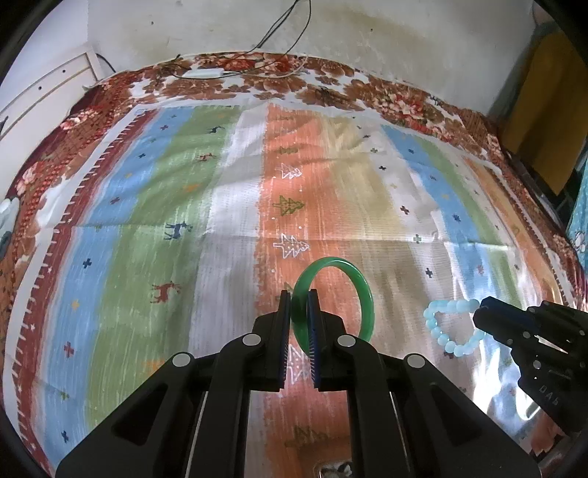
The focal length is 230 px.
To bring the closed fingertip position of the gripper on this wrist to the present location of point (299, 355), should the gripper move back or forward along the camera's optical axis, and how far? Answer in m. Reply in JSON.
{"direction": "forward", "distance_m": 0.068}

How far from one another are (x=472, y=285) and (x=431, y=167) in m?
0.325

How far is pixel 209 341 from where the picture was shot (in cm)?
18.8

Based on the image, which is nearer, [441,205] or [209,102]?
[441,205]

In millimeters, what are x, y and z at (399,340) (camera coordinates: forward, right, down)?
(221, 115, 110)

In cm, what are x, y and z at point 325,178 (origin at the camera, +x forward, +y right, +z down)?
(35.8, 4.4, -10.5)

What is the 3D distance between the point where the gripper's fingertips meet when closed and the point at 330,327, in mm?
44

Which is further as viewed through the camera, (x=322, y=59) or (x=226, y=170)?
(x=322, y=59)

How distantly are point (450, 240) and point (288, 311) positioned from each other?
34.7 centimetres

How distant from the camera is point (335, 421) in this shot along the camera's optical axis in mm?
164

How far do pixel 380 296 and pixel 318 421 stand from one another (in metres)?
0.158

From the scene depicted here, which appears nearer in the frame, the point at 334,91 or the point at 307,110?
the point at 307,110

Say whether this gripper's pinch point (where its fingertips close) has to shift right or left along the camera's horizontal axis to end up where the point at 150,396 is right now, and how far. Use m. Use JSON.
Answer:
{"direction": "left", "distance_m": 0.045}

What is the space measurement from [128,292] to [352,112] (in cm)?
65.4

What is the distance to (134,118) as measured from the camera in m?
0.401

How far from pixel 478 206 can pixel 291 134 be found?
482mm

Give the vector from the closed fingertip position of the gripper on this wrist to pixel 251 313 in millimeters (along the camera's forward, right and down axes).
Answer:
(84, -46, 35)

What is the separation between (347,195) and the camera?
340 millimetres

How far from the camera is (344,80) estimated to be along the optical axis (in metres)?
0.648

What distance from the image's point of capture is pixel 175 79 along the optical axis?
0.527 metres

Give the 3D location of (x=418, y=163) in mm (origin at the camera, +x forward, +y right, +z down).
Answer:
(466, 290, -193)

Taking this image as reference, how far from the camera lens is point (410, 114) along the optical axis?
651 millimetres

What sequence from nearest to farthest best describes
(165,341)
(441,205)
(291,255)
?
(165,341) → (291,255) → (441,205)

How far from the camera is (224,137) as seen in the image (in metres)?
0.381

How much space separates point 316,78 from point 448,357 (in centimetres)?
84.0

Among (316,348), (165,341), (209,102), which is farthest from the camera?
(209,102)

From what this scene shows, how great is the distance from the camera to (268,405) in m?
0.164
